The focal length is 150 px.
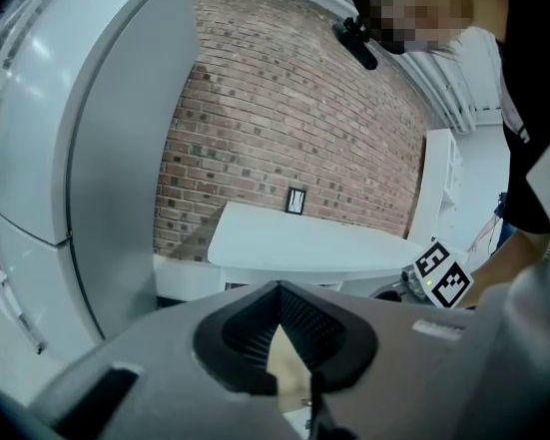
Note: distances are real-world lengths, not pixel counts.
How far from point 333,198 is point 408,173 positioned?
977 millimetres

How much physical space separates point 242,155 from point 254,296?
2.531ft

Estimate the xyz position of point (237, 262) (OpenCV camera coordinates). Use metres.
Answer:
(-0.061, 0.070, 0.237)

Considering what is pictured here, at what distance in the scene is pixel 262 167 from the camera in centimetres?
78.0

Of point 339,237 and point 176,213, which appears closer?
point 339,237

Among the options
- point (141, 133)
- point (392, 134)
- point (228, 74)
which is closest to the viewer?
point (141, 133)

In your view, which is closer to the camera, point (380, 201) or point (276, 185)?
point (276, 185)

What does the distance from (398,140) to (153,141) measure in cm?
173.6

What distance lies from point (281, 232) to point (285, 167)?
491 millimetres

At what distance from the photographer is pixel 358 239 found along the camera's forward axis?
61.6 centimetres

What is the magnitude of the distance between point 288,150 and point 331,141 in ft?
1.008

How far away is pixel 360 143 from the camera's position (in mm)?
910

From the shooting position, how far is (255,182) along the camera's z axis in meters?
0.792

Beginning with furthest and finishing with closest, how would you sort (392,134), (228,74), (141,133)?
(392,134) → (228,74) → (141,133)

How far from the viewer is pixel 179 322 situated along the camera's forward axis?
52 mm

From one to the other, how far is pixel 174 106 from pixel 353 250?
3.098 ft

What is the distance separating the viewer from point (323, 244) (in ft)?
1.432

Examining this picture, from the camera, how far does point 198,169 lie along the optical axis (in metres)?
0.692

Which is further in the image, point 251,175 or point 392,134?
point 392,134

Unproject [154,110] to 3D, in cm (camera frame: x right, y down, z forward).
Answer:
(-44.2, -39.0, 37.4)

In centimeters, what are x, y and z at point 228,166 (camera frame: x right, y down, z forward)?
(-24.4, -27.8, 73.0)

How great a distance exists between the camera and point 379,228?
1.179m

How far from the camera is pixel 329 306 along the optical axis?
70mm
